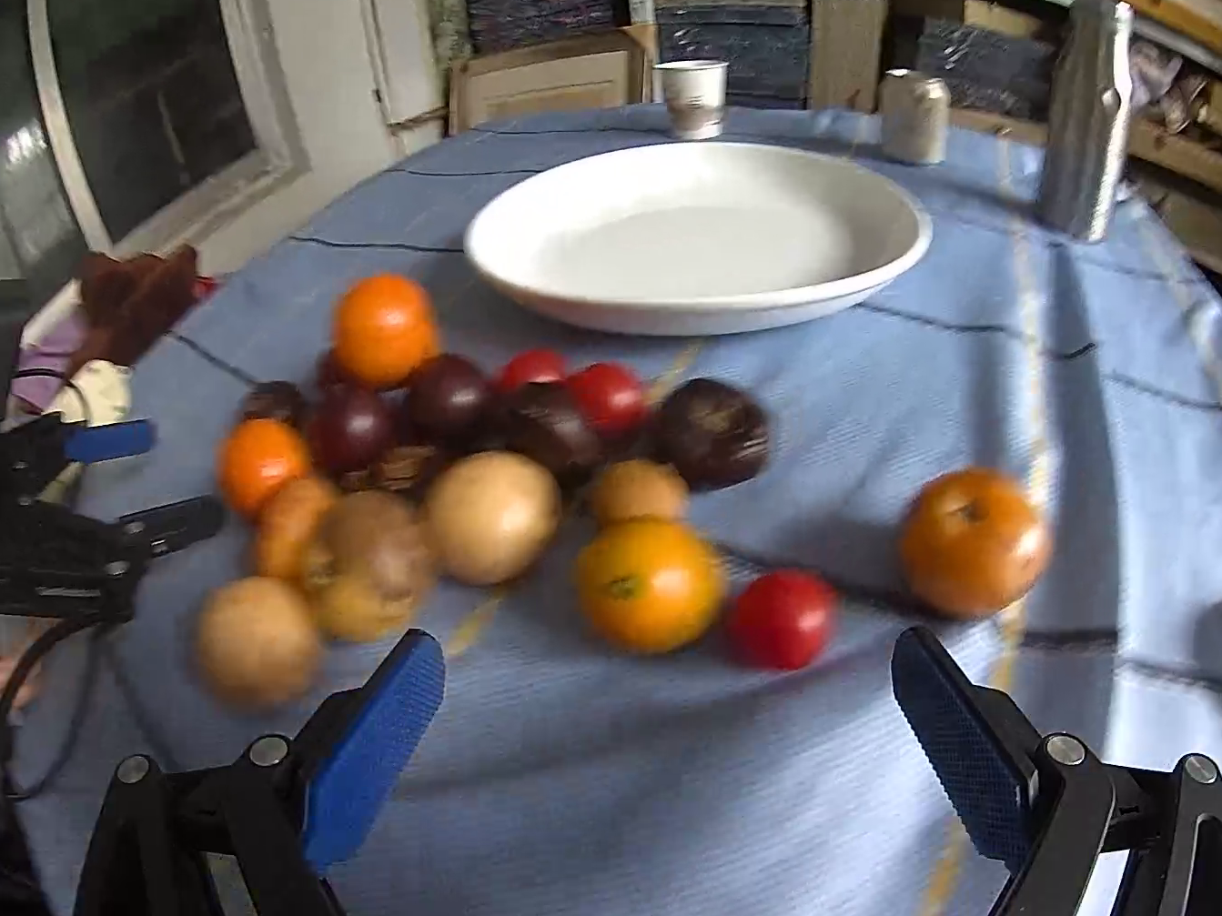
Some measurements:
Does the orange at (649, 579) measure less than 2 centimeters from side to side? Write 1 for yes and 0 for no. -> 0
The orange at (649, 579) or the plain white plate, which one's closer? -> orange
Please report the distance between the lens and the paper cup. In cm, please. Number only. -> 46.5
